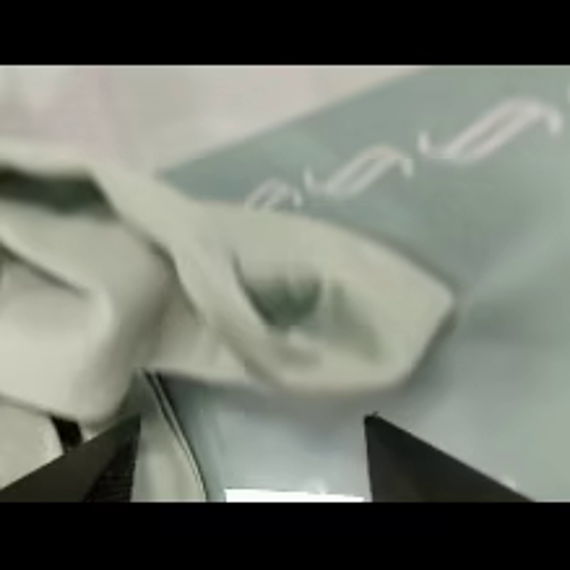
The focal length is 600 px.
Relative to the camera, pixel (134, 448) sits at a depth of 0.179 m.
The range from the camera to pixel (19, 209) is 0.229 m.
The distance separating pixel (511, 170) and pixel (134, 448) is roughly 0.131 m.
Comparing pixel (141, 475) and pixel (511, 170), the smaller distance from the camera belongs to pixel (511, 170).
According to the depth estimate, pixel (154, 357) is 0.227 m from the camera.
